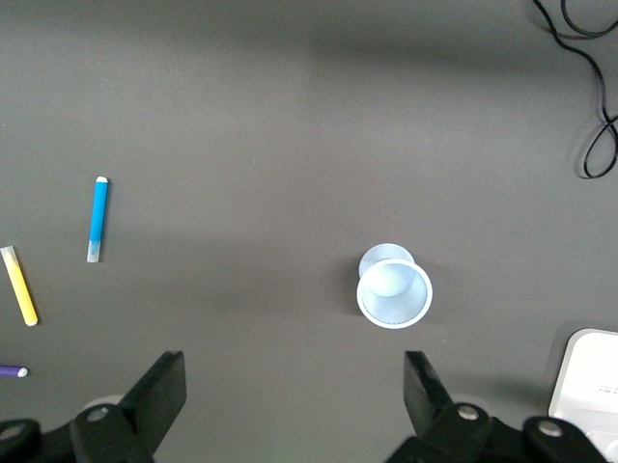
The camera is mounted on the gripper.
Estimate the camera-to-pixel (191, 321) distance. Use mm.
Around 588 mm.

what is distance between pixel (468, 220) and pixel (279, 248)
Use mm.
Around 274 mm.

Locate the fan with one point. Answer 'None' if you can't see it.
None

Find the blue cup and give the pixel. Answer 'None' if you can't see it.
(394, 294)

